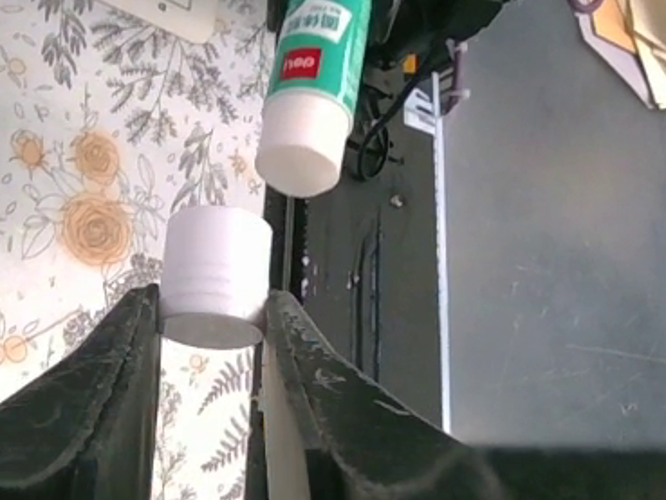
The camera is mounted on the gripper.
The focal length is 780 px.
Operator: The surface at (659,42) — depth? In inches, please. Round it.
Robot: 35 inches
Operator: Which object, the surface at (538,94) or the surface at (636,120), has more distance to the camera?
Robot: the surface at (636,120)
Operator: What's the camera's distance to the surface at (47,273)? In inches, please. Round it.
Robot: 15 inches
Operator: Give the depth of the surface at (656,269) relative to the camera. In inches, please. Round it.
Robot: 31 inches
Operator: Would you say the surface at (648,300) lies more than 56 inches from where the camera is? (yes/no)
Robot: no
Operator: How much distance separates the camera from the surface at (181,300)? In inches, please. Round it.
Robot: 5 inches
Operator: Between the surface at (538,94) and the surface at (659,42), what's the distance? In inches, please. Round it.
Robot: 10 inches
